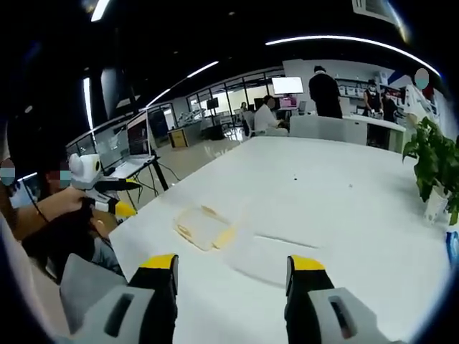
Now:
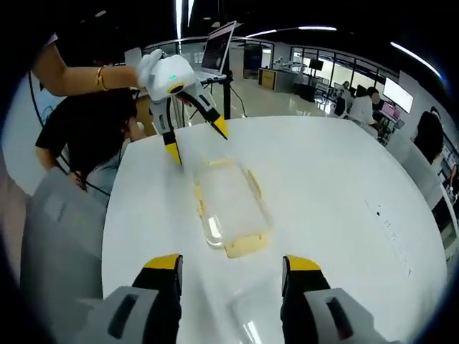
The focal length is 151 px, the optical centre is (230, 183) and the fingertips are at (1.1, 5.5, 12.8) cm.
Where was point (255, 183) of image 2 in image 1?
[210, 210]
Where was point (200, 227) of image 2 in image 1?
[192, 245]
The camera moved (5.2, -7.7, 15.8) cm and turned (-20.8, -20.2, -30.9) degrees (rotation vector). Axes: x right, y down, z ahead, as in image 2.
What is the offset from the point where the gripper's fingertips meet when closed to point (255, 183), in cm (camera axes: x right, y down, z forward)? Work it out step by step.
In image 1: (210, 210)
Lens distortion: small
With the camera's turn undone = (210, 210) rotated by (20.8, 20.2, 30.9) degrees = (266, 157)
Shift in y = 157 - 183 = -26 px
Pixels from centre = 157 - 183 = -26 px
Depth = (focal length × move down - pixels from centre × move ahead) / shift = (151 × (-7.7) - (-26) × 15.8) / (-26) = (-1162.7 - (-410.8)) / (-26) = -751.9 / (-26) = 28.9 cm
Right of the camera = (x - centre x) × depth / focal length = (255 - 230) × 28.9 / 151 = 4.8 cm
Down from the camera = (y - centre y) × depth / focal length = (183 - 183) × 28.9 / 151 = 0.0 cm
From the fingertips = (right, down, depth) - fingertips = (4.8, 0.0, 28.9) - (1.1, 5.5, 12.8) = (3.7, -5.5, 16.1) cm
Between the fingers? no
